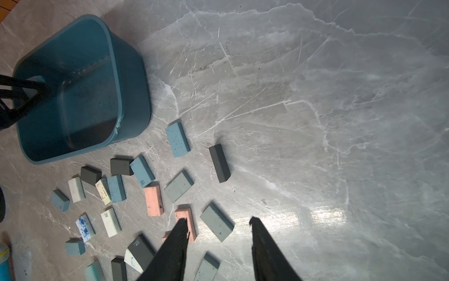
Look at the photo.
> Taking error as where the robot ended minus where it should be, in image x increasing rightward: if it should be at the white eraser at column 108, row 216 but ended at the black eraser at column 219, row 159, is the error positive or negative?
Positive
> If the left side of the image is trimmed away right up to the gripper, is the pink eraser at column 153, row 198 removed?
Yes
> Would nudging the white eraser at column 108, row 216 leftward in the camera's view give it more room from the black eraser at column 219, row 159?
Yes
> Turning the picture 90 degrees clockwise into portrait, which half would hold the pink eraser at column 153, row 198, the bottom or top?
Top
